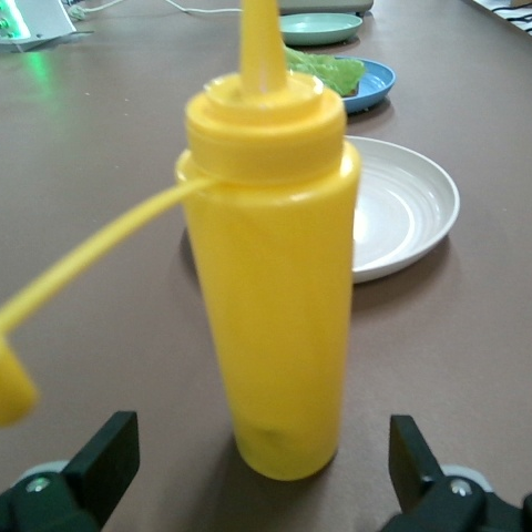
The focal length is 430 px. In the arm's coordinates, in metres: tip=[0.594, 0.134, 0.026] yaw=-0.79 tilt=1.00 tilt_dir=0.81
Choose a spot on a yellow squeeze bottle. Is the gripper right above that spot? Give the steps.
Yellow squeeze bottle: pixel (269, 229)
Where the gripper would land: (268, 423)
Offset right in the image ≈ 0.009 m
Offset up in the image ≈ -0.009 m, after correcting for the viewing angle (in raw pixels, the point is above the landing spot)
Image right, in the arm's axes = (cos(yaw), sin(yaw)) = (cos(-0.79), sin(-0.79)) = (0.704, -0.710)
Image up, in the arm's axes = (-sin(yaw), cos(yaw)) = (0.710, 0.704)
Move = offset right · image right + offset up · image up = 0.009 · (0.704, -0.710) + (-0.009) · (0.710, 0.704) = (0.000, -0.013) m
New position = tip + move = (0.594, 0.134) + (0.000, -0.013) = (0.594, 0.121) m
Length of the move = √(0.000² + (-0.013)²) = 0.013 m
Lined up (within 0.02 m)? 0.013 < 0.02, so yes
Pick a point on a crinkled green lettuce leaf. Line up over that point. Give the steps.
Crinkled green lettuce leaf: pixel (339, 72)
Where the gripper would land: (268, 423)
Offset right in the image ≈ 0.067 m
Offset up in the image ≈ 0.443 m
Image right, in the arm's axes = (cos(yaw), sin(yaw)) = (cos(-0.79), sin(-0.79)) = (0.704, -0.710)
Image up, in the arm's axes = (-sin(yaw), cos(yaw)) = (0.710, 0.704)
Move = offset right · image right + offset up · image up = 0.067 · (0.704, -0.710) + 0.443 · (0.710, 0.704) = (0.362, 0.264) m
New position = tip + move = (0.594, 0.134) + (0.362, 0.264) = (0.956, 0.398) m
Length of the move = √(0.362² + 0.264²) = 0.448 m
Lined up to begin with (within 0.02 m)? 0.448 ≥ 0.02, so no
